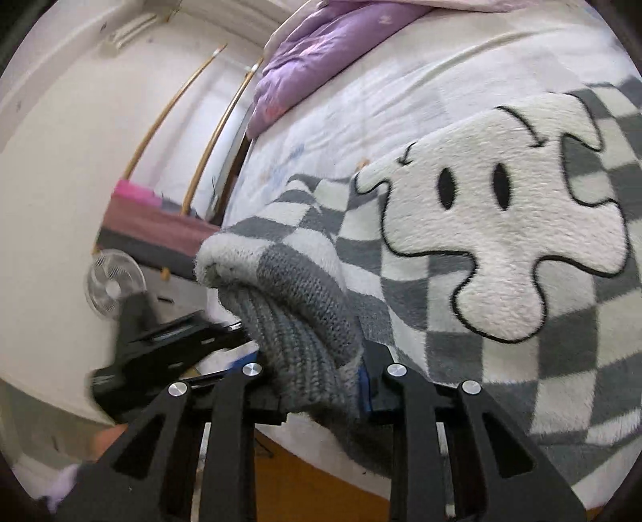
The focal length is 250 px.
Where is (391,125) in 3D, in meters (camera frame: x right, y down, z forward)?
(0.110, -0.212, 0.333)

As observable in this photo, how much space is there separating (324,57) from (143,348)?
31.06 inches

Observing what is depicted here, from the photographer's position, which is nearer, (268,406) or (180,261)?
(268,406)

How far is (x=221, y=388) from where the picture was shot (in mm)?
70

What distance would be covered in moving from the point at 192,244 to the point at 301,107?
0.916 metres

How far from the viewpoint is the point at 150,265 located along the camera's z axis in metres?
1.033

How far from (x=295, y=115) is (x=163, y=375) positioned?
783 mm

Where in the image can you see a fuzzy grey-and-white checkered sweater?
(441, 289)

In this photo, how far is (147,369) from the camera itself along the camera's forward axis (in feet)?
0.407

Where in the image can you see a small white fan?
(114, 283)

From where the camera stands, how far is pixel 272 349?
0.087m

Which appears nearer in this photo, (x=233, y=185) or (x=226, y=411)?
(x=226, y=411)

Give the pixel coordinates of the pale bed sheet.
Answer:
(361, 101)

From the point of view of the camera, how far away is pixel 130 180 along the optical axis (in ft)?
4.155

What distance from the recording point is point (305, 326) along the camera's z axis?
95 millimetres

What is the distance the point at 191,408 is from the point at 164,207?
4.649ft

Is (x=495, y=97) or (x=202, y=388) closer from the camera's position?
(x=202, y=388)

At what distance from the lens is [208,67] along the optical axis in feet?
5.791

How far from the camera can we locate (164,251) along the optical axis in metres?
1.096

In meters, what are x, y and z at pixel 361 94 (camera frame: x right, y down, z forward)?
(0.087, -0.353, 0.434)
